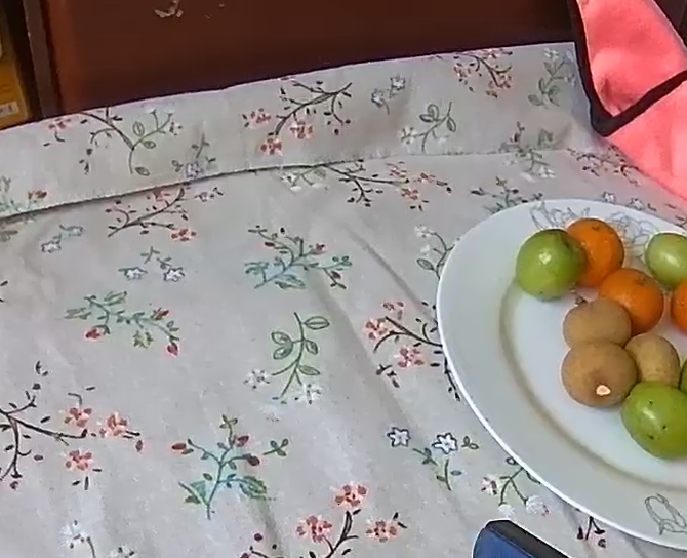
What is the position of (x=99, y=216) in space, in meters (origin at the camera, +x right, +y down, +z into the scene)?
(-0.122, -0.033, 0.374)

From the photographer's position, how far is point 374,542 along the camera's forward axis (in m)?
0.259

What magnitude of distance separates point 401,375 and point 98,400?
0.123 metres

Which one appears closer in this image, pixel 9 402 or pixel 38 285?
pixel 9 402

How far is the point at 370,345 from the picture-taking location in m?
0.325

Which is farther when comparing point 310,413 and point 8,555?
point 310,413

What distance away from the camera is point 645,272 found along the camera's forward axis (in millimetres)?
373

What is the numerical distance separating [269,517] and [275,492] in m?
0.011

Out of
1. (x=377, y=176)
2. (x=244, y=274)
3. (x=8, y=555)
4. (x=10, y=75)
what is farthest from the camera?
(x=10, y=75)

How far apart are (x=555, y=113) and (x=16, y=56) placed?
1.196 feet

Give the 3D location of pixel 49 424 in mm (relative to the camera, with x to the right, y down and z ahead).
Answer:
(-114, 56, 280)

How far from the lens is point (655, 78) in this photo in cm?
45.3

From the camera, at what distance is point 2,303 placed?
0.322 metres

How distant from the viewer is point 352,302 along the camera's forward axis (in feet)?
1.116

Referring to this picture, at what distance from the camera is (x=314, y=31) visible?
1.367 ft

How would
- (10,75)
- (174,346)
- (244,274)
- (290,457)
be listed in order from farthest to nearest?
1. (10,75)
2. (244,274)
3. (174,346)
4. (290,457)

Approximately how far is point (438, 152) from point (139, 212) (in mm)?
176

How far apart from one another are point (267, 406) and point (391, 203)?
14.4 cm

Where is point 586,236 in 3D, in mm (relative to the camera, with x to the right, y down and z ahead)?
(115, -21, 350)

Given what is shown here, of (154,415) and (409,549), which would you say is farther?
(154,415)

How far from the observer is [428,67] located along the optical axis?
1.408 ft

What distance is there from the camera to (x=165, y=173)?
15.28 inches

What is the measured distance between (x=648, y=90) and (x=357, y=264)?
0.245 meters
